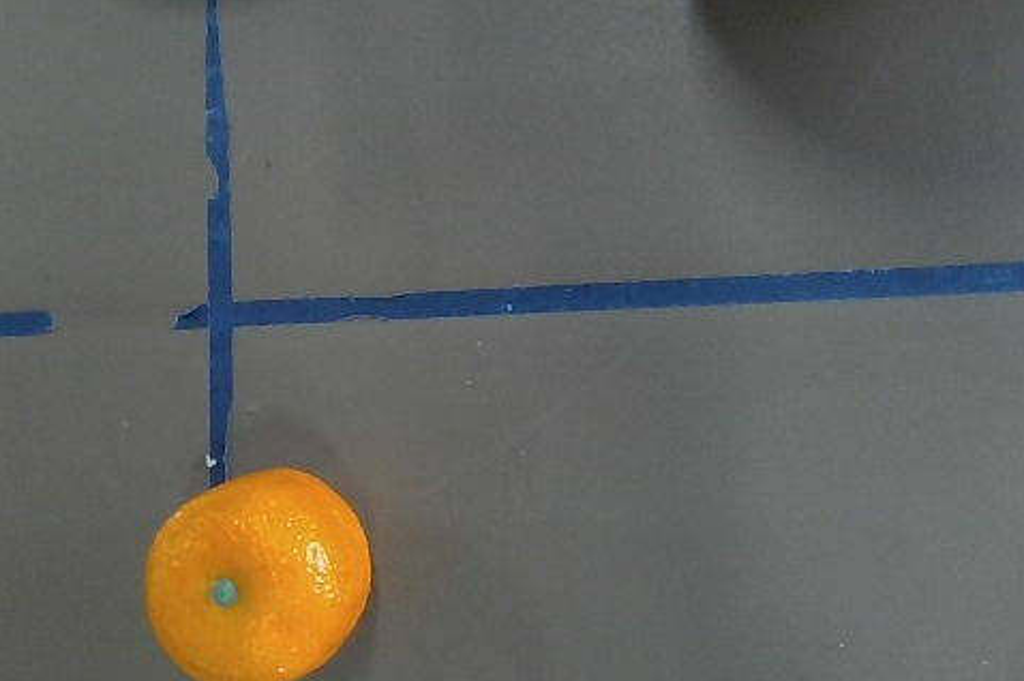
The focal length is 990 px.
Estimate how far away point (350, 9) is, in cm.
38.5
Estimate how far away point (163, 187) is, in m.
0.394
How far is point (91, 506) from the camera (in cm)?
39.2
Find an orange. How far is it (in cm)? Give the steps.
Pixel: (258, 570)
Opposite edges: (157, 633), (362, 530)
Size in pixels = √((362 - 157)² + (633 - 530)²) = 229 px
Physical size ≈ 7.4 cm
Distance = focal length × physical size / size in pixels = 990 × 7.4 / 229 = 32.0 cm
